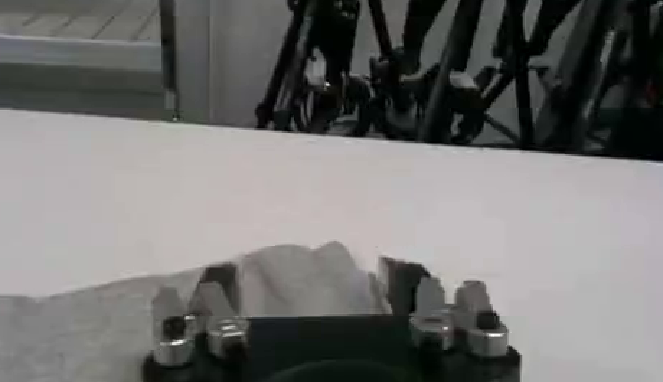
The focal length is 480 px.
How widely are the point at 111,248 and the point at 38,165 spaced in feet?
0.30

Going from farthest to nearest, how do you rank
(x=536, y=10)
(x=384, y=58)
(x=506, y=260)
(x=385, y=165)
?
(x=536, y=10), (x=384, y=58), (x=385, y=165), (x=506, y=260)

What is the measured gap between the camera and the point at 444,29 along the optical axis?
3.047 feet

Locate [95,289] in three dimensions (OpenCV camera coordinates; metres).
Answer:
(-0.105, 0.044, 0.208)

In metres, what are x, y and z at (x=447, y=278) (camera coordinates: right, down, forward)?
(0.059, 0.045, 0.252)

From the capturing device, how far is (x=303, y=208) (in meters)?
0.28

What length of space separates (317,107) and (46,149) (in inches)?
21.04

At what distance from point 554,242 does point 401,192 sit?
94mm

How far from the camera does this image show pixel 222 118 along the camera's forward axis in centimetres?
127.8

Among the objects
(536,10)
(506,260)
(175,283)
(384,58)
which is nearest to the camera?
(175,283)

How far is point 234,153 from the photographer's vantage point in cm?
32.0

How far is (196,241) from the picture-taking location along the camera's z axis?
24.6 centimetres

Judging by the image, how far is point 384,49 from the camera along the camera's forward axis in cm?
88.8

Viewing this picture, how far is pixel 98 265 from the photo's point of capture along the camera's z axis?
0.727ft

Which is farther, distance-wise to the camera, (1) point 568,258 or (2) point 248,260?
(1) point 568,258

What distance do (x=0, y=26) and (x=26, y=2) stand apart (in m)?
0.13

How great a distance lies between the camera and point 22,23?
68.0 cm

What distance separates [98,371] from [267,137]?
0.671ft

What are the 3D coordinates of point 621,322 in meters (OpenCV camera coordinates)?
(0.143, 0.065, 0.245)

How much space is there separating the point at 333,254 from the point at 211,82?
103.4 centimetres

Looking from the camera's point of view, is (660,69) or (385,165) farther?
(660,69)

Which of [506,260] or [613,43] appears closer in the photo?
[506,260]

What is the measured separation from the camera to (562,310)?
245 millimetres
